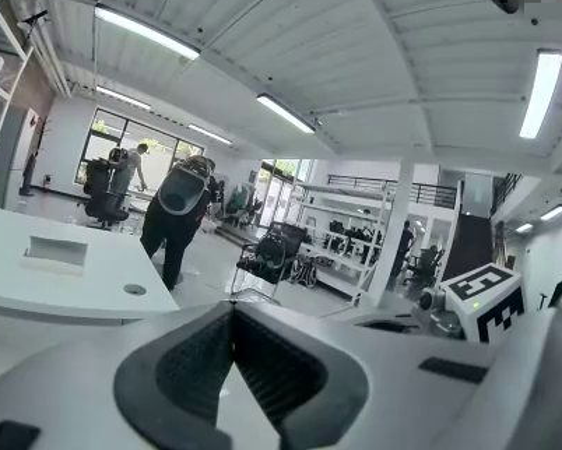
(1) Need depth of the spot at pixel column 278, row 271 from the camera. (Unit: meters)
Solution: 2.222m or so.
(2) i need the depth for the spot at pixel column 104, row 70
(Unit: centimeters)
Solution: Close to 232.7cm.
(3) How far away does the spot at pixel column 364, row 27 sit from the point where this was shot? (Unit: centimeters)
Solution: It's about 150.8cm away.
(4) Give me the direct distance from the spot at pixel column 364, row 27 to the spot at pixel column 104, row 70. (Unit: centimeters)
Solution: It's about 416.6cm.
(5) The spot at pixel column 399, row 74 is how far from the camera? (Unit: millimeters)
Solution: Looks like 2040mm.
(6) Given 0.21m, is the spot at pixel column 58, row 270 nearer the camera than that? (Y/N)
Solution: N.
